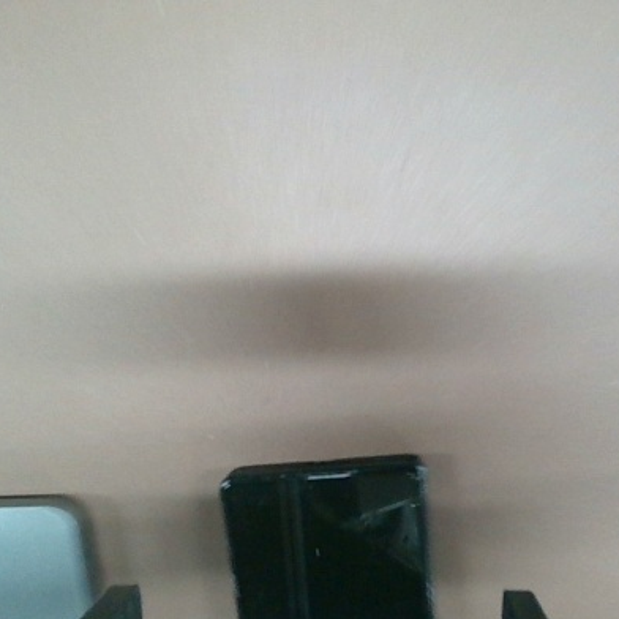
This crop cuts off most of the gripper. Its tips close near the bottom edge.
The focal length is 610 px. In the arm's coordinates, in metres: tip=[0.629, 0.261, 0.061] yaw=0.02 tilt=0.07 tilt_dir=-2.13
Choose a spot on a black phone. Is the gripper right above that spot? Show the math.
Black phone: at (327, 537)
Spot straight below the gripper: (342, 525)
Error right in the image ~ -0.005 m
Error up in the image ~ -0.005 m
Image right, in the arm's axes = (cos(yaw), sin(yaw)) = (cos(0.02), sin(0.02)) = (1.000, 0.020)
Image up, in the arm's axes = (-sin(yaw), cos(yaw)) = (-0.020, 1.000)
Move = error right * image right + error up * image up = -0.005 * (1.000, 0.020) + (-0.005) * (-0.020, 1.000) = (-0.005, -0.005) m
New position = tip + move = (0.629, 0.261) + (-0.005, -0.005) = (0.624, 0.256) m
Distance to move = sqrt((-0.005)**2 + (-0.005)**2) = 0.007 m
Lined up (within 0.02 m)? 0.007 < 0.02, so yes
